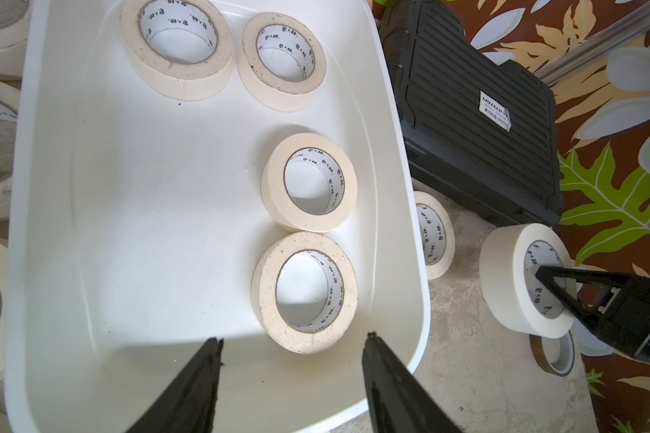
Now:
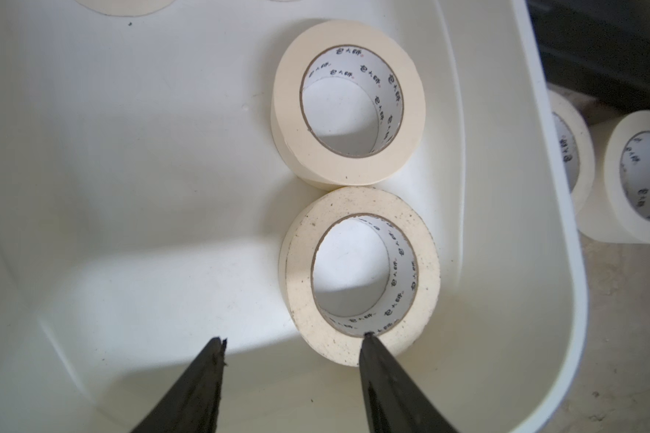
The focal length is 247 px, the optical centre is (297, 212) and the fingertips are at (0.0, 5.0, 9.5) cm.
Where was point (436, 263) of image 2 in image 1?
[355, 289]
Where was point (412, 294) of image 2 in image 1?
[339, 308]
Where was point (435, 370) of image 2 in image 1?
[349, 362]
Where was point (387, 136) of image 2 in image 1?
[334, 205]
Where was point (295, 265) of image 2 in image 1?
[267, 276]
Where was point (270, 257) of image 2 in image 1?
[247, 273]
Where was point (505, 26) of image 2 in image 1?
[396, 159]
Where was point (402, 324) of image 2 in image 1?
[330, 327]
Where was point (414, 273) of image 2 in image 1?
[341, 294]
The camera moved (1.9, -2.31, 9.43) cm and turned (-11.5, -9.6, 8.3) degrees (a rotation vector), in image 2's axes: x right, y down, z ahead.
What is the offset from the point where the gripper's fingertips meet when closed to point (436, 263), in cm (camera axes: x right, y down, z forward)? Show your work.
Match in image 1: (355, 289)
Lens distortion: small, but non-square pixels can throw off triangulation
Depth ≈ 18.3 cm
Right of the camera ≈ 10.3 cm
Down from the camera ≈ 3.5 cm
From the fingertips = (right, down, depth) − fingertips = (10.3, 3.5, 18.3) − (0.0, 5.0, 9.5) = (10.3, -1.5, 8.8) cm
Would closing now pinch that exact spot? no
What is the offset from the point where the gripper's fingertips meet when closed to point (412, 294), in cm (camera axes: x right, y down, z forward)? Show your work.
Match in image 1: (339, 308)
Lens distortion: small, but non-square pixels can throw off triangulation
Depth ≈ 17.9 cm
Right of the camera ≈ 8.4 cm
Down from the camera ≈ 5.6 cm
From the fingertips = (right, down, depth) − fingertips = (8.4, 5.6, 17.9) − (0.0, 5.0, 9.5) = (8.4, 0.6, 8.4) cm
Would closing now pinch that exact spot? no
